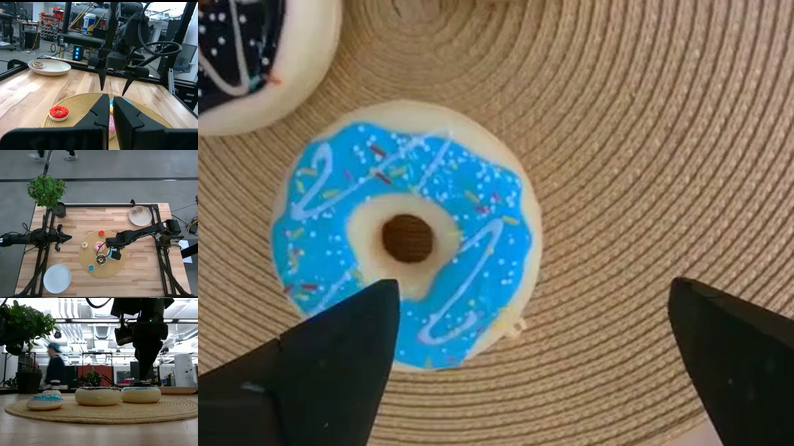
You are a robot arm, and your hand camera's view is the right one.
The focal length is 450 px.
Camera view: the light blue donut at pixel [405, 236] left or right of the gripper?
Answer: Hmm, left.
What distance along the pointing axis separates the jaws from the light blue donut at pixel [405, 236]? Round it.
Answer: 4 cm forward.
